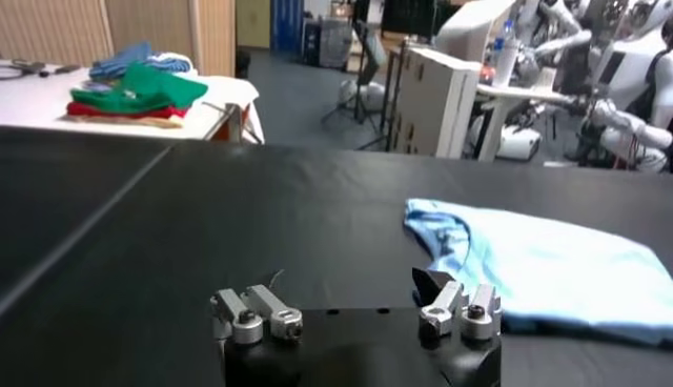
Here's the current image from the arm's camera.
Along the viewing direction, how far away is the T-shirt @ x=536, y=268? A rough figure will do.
The T-shirt @ x=536, y=268 sits about 38 centimeters away.

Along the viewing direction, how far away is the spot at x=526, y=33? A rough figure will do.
The spot at x=526, y=33 sits about 268 centimeters away.

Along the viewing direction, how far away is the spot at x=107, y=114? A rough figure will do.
The spot at x=107, y=114 sits about 71 centimeters away.

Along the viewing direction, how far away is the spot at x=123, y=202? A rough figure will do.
The spot at x=123, y=202 sits about 47 centimeters away.

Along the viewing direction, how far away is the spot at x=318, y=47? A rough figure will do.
The spot at x=318, y=47 sits about 642 centimeters away.

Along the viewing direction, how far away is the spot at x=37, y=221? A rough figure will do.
The spot at x=37, y=221 sits about 42 centimeters away.

